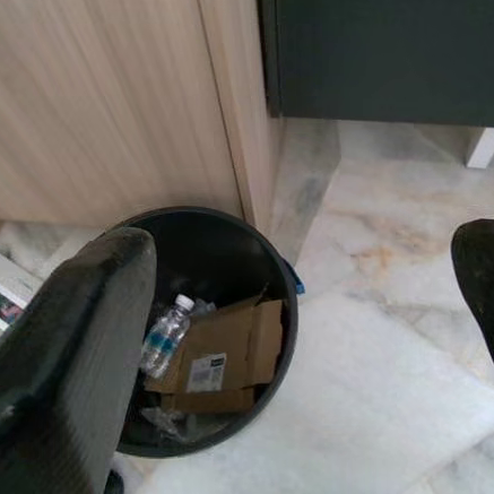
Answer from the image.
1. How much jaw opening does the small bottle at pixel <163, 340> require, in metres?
0.049 metres.
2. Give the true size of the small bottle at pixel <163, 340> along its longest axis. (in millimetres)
128 millimetres.
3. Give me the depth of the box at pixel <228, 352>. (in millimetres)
614 millimetres.
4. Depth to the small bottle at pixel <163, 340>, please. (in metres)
0.715 metres.
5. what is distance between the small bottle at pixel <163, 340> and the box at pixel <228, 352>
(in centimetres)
14.8 centimetres.
